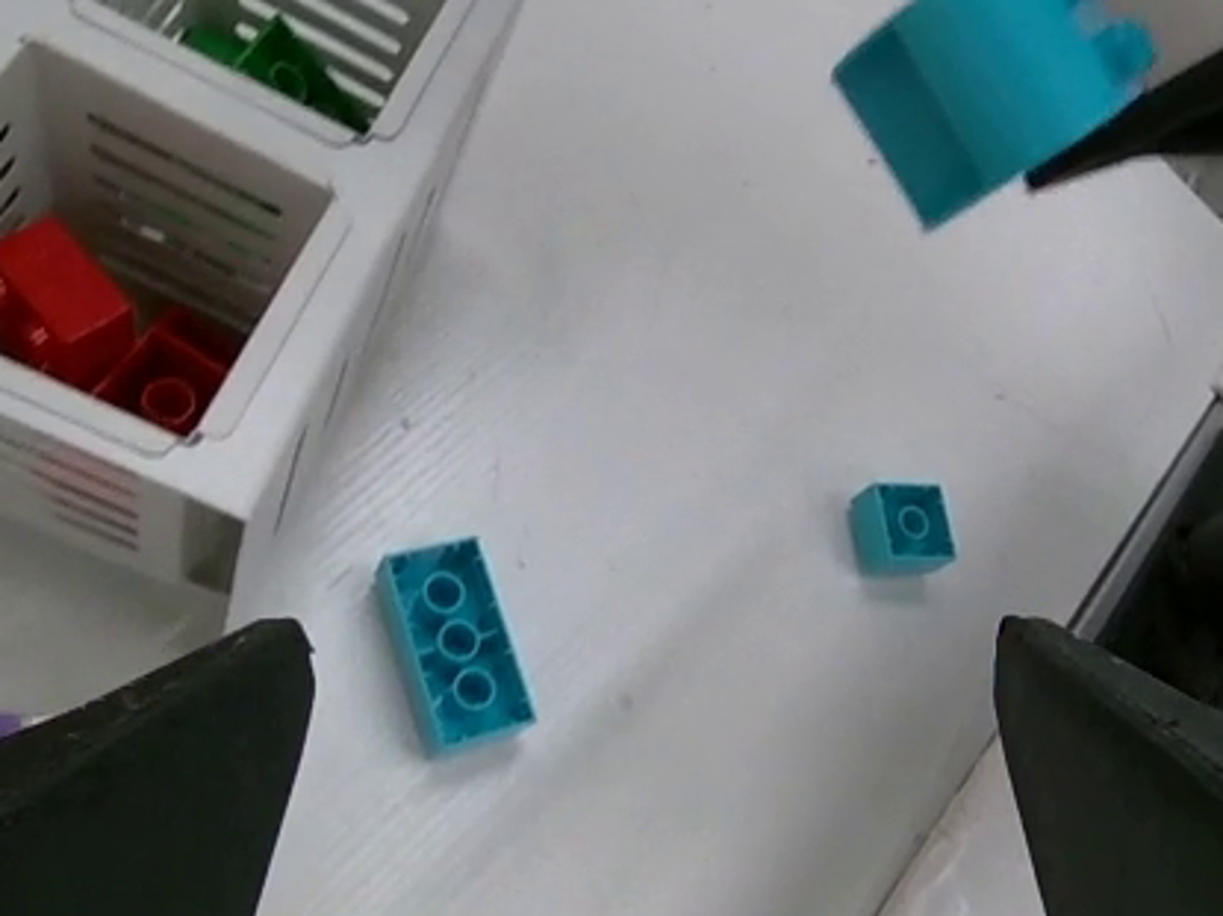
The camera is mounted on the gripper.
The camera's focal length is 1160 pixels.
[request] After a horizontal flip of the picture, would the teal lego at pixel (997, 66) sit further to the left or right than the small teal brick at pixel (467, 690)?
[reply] left
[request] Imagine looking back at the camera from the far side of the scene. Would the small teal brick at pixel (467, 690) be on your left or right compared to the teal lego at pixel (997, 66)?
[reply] right
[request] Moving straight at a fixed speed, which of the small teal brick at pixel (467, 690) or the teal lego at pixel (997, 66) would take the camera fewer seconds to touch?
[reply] the teal lego
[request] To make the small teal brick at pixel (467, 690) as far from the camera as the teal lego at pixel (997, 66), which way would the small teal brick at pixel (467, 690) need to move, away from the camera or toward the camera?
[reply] toward the camera
